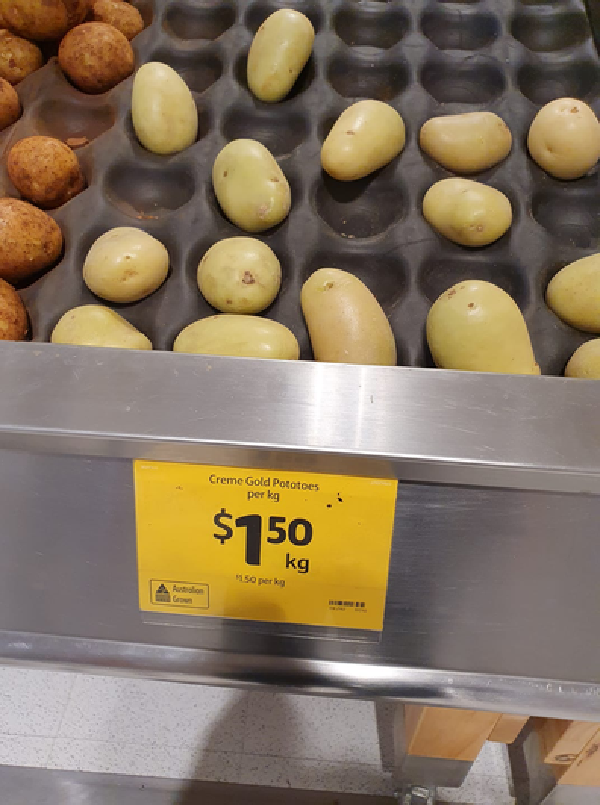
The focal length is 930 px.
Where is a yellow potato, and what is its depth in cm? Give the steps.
Position in the image: (238, 338)
Opposite edges: (179, 335), (297, 342)
Span in pixels = √((297 - 179)² + (342 - 335)²) = 118 px
True span ≈ 9.9 cm
Depth = focal length × true span / span in pixels = 930 × 9.9 / 118 = 78.0 cm
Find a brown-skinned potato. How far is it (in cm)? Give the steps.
Position in the image: (44, 171)
Opposite edges: (12, 147), (76, 194)
Span in pixels = √((76 - 12)² + (194 - 147)²) = 79 px
True span ≈ 7.3 cm
Depth = focal length × true span / span in pixels = 930 × 7.3 / 79 = 85.9 cm
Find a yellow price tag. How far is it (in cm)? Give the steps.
Position in the image: (262, 543)
Opposite edges: (138, 528), (387, 559)
Span in pixels = √((387 - 138)² + (559 - 528)²) = 251 px
True span ≈ 17.0 cm
Depth = focal length × true span / span in pixels = 930 × 17.0 / 251 = 63.0 cm
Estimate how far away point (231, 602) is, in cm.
66.4
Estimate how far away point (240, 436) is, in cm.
58.8
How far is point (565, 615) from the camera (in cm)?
64.3
